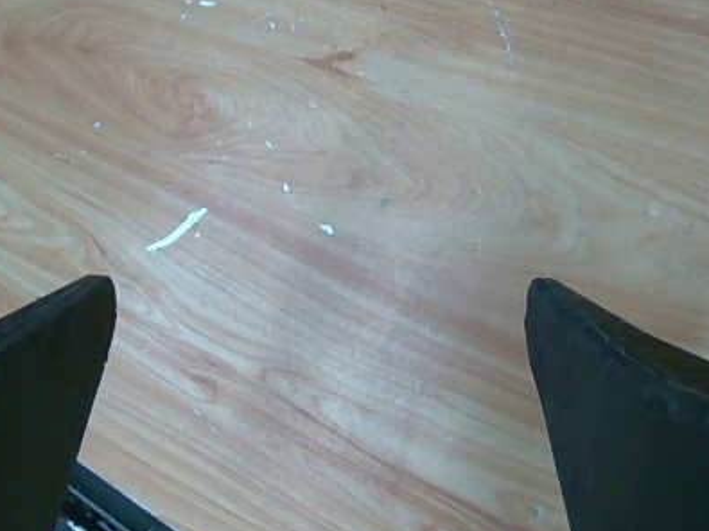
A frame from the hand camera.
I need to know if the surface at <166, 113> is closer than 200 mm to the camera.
nope
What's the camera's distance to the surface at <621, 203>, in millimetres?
241 mm
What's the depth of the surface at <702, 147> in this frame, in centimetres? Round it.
23 cm
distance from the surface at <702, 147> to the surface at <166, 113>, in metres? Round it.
0.22 m
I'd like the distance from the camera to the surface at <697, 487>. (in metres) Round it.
0.08 m
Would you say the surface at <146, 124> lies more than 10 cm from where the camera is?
yep
